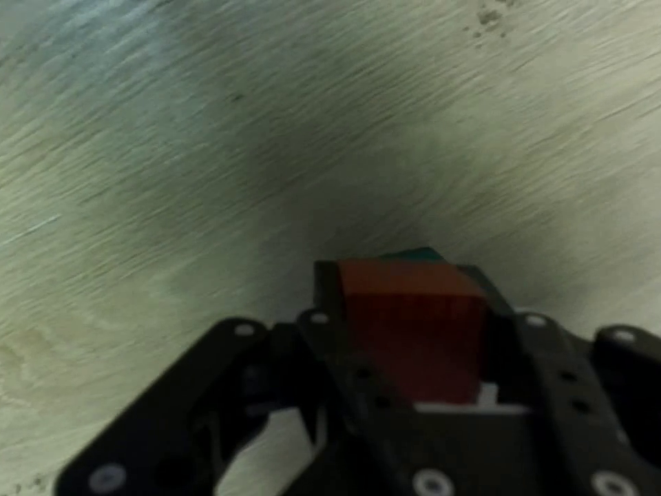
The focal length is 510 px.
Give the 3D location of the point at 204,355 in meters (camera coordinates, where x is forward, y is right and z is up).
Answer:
(0.110, -0.028, -0.024)

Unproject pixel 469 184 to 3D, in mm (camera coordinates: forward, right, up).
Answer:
(246, 66, 30)

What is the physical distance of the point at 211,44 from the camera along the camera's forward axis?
8.08 inches

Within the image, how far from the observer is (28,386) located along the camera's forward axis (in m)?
0.237

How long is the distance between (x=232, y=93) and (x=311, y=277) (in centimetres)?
9.3

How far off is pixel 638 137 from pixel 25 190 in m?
0.284

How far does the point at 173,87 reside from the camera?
20.7 centimetres

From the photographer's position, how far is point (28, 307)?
0.225 meters

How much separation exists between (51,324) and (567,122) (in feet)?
0.854

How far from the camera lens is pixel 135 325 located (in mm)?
237

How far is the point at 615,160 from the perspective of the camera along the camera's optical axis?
0.257 metres

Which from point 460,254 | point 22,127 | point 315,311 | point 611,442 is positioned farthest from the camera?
point 460,254

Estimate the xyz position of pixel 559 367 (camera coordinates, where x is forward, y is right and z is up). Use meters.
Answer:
(0.105, 0.046, -0.024)

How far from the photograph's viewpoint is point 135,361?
0.799 feet

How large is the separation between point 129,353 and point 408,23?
19.9cm

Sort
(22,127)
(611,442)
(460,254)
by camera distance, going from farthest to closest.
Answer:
(460,254) > (22,127) > (611,442)

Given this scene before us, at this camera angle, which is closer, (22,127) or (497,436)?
(497,436)

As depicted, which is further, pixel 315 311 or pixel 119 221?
pixel 119 221

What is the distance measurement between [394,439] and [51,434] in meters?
0.235

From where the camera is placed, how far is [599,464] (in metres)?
0.078

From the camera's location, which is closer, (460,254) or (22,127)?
(22,127)

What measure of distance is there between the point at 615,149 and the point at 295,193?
157 millimetres

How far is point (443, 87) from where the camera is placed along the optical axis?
22.8 centimetres
